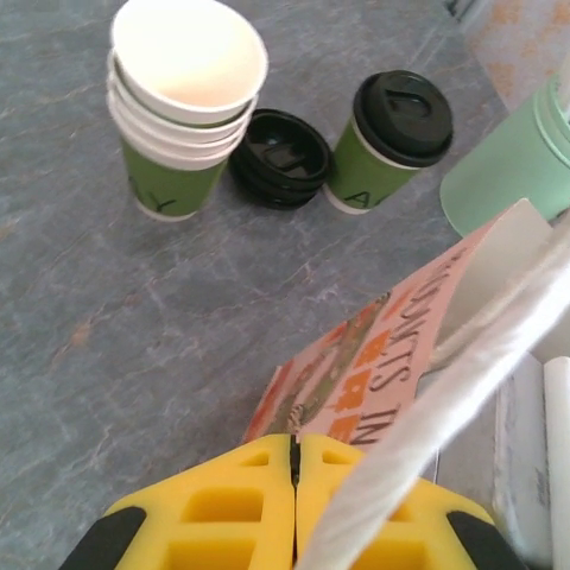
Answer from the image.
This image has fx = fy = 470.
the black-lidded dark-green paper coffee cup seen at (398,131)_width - 3.0 in
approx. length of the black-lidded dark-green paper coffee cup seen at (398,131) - 4.9 in
